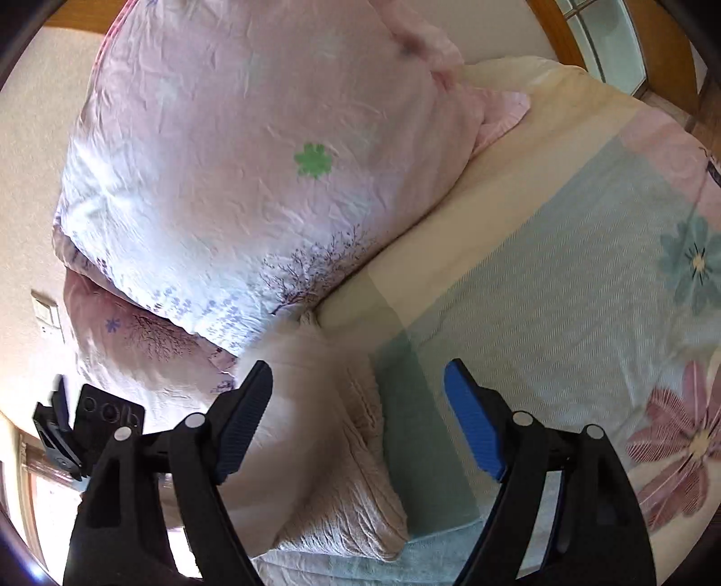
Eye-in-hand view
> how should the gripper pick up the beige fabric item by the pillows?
Pinch a fold of the fabric gently and lift it slowly so it doesn't drag the bedding.
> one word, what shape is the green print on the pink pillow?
Flower
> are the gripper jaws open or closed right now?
open
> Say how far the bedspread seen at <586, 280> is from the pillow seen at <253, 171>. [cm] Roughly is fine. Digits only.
23
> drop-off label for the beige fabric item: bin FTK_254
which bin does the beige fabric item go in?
bin FTK_254
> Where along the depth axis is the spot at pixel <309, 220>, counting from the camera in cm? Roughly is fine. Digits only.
21
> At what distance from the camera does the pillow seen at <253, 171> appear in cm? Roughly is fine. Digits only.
17
